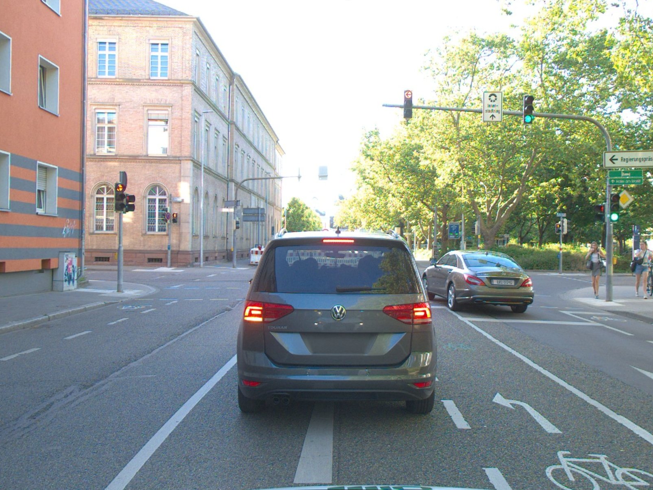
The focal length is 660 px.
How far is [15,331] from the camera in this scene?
39.4ft

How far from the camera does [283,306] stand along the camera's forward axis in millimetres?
5348

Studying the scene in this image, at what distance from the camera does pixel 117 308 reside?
16.0 m

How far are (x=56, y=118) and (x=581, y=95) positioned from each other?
33.1 metres

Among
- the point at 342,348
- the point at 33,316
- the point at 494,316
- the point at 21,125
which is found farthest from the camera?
the point at 21,125

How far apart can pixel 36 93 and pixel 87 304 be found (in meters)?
5.92

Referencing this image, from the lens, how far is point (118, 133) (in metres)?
38.0

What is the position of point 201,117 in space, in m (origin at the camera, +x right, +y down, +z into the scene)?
(-7.67, -7.44, 40.73)

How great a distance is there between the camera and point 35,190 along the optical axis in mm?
17866

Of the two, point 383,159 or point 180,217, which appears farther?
point 383,159

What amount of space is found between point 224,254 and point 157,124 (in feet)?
41.4

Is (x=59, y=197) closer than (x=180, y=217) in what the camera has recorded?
Yes

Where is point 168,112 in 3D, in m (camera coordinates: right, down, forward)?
(-9.08, -7.26, 38.06)

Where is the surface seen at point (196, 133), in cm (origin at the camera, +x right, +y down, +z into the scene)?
(-789, -649, 4039)

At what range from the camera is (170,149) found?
1496 inches

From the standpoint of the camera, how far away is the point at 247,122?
58.0m

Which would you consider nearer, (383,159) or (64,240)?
(64,240)

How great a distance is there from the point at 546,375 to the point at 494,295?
6789 millimetres

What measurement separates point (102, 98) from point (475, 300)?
29.8 metres

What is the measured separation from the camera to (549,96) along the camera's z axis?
130 ft

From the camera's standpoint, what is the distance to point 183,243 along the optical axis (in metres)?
38.0

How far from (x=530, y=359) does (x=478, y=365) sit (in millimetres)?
1010

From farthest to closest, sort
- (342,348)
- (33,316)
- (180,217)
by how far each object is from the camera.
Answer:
(180,217) → (33,316) → (342,348)
